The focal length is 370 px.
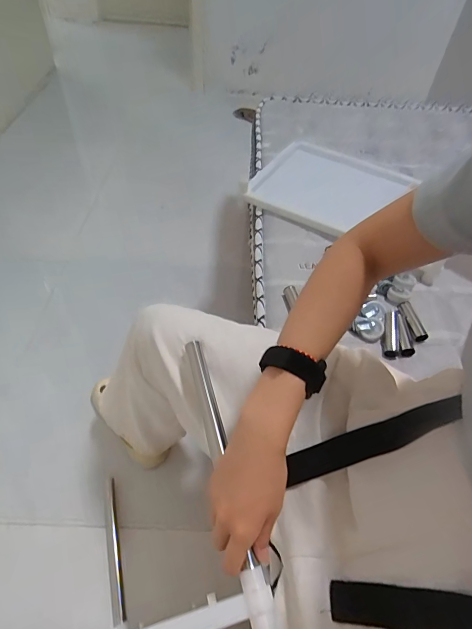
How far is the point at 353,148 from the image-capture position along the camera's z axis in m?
1.070

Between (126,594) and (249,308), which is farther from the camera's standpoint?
(249,308)

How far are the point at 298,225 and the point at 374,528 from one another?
2.020 feet

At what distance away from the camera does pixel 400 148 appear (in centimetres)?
109.5

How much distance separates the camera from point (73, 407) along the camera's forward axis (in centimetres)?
146.0

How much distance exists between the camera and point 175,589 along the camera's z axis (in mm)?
713

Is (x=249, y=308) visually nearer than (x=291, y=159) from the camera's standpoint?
No

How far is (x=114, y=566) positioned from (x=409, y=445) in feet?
2.161

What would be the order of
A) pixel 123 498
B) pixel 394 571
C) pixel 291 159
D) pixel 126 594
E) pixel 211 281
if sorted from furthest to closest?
pixel 211 281 → pixel 291 159 → pixel 123 498 → pixel 126 594 → pixel 394 571

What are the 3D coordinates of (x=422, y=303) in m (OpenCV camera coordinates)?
(0.356, -0.021, 0.713)

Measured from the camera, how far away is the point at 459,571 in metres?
0.284

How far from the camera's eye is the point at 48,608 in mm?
747

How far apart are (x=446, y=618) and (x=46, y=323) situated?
4.991 feet

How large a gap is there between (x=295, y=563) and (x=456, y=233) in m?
0.342

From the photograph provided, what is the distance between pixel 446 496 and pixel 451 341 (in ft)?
1.297

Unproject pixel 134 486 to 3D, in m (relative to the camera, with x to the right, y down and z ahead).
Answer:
(-0.234, 0.396, 0.862)

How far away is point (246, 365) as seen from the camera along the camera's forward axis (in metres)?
0.493

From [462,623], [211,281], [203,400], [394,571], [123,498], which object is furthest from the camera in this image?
[211,281]

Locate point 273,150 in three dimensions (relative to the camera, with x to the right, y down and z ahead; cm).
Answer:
(10.4, -45.7, 104.3)

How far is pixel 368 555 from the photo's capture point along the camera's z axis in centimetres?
34.6

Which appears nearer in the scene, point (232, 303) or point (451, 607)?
point (451, 607)

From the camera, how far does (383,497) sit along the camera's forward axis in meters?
0.348

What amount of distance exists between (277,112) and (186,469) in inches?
43.60
